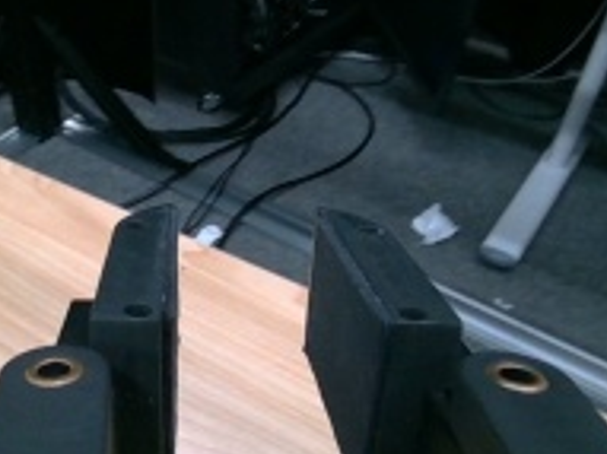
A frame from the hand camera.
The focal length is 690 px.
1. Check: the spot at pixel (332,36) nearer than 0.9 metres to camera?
Nope.
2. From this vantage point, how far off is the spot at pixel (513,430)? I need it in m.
It's about 0.064 metres away.
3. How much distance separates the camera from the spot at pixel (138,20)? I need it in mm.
Around 1482 millimetres.
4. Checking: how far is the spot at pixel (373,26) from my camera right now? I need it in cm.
The depth is 197.6 centimetres.
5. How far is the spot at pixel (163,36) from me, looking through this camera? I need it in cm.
It's 152.5 centimetres away.
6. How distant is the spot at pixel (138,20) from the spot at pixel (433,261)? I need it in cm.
Roughly 80.3 centimetres in a straight line.
